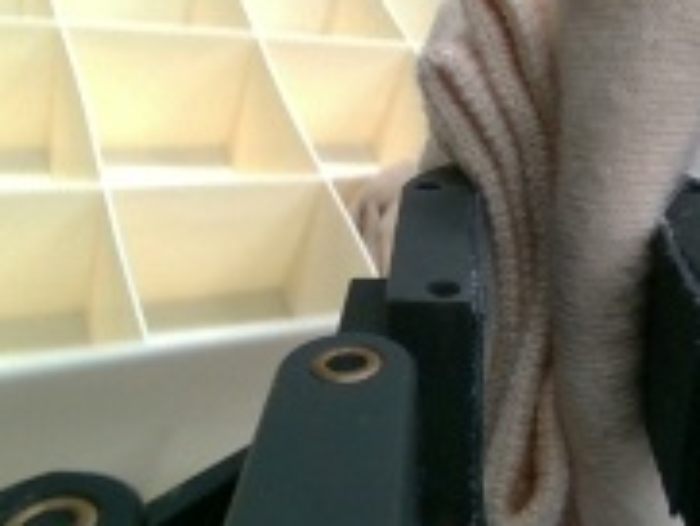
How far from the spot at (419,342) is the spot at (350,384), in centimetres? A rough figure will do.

About 1 centimetre.

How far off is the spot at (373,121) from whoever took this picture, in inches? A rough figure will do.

About 12 inches.

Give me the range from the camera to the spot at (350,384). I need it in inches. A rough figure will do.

About 3 inches.

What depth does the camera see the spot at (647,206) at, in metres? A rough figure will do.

About 0.09 metres.

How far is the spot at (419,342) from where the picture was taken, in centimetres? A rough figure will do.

About 8 centimetres.

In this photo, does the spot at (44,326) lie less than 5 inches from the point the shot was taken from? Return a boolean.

False

